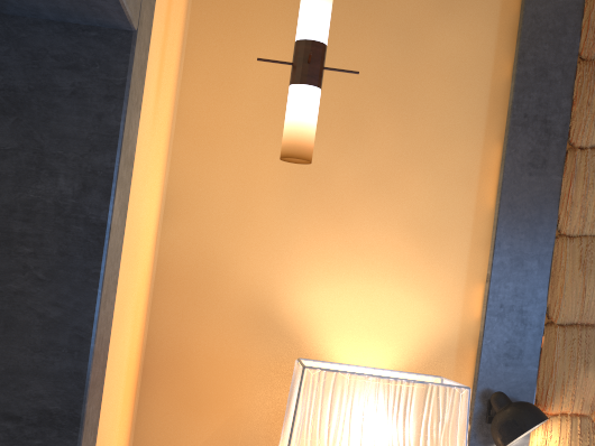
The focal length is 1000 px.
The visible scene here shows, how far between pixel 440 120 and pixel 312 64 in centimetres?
84

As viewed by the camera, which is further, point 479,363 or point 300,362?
point 479,363

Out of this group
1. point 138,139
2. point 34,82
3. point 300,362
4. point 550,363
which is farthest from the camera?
point 550,363

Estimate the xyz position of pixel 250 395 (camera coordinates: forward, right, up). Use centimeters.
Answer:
(326, -15, -57)

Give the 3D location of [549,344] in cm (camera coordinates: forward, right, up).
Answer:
(324, 82, -40)

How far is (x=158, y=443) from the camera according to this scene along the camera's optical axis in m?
3.24

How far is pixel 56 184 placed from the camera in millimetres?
2054

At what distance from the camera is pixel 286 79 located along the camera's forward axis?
3.36 m

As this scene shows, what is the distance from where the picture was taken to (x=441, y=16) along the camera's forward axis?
3395mm

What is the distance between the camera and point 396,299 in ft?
10.9

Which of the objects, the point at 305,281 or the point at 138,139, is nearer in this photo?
the point at 138,139

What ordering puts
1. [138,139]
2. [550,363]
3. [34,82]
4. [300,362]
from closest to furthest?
[34,82] < [138,139] < [300,362] < [550,363]

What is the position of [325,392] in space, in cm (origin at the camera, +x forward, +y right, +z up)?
(270, 8, -46)

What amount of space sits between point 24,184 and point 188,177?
128 centimetres

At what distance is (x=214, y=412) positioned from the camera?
325cm

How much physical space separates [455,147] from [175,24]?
3.31ft

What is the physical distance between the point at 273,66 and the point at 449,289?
0.95 m

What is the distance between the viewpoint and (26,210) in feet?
6.72

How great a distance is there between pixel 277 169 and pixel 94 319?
1395 mm

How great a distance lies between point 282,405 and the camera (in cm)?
327

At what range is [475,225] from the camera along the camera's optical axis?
3.34 meters

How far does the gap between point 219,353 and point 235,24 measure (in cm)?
110
